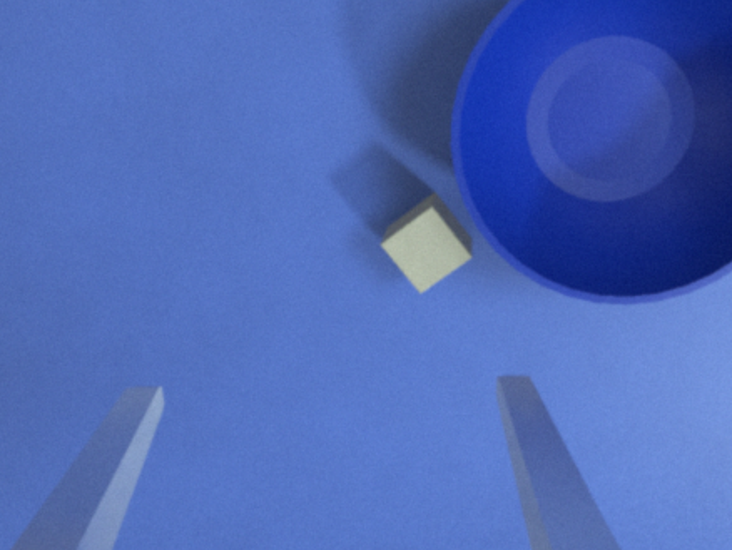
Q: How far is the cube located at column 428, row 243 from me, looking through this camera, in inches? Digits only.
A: 11
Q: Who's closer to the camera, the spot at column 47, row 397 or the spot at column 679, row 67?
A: spot at column 679, row 67
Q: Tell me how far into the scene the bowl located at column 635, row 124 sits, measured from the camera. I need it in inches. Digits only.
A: 10
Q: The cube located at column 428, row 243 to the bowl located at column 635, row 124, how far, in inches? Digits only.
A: 4
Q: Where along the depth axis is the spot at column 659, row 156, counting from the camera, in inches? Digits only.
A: 11
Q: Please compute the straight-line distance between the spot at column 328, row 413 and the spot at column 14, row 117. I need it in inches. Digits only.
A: 7
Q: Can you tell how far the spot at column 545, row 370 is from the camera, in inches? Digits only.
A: 12
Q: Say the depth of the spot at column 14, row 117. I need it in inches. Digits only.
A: 12
